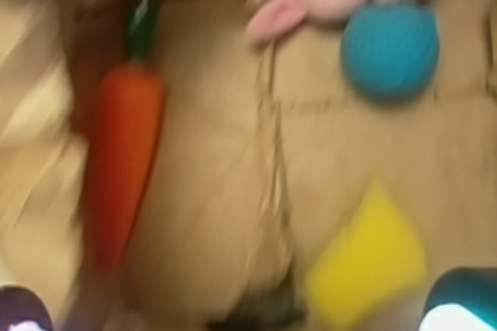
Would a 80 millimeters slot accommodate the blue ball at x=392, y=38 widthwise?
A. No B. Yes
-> B
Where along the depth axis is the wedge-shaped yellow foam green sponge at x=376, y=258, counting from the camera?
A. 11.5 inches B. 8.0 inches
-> B
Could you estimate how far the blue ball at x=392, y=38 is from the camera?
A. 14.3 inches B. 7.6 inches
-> B
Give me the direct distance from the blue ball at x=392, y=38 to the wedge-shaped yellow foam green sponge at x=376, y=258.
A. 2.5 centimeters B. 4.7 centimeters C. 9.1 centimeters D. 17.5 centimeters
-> C
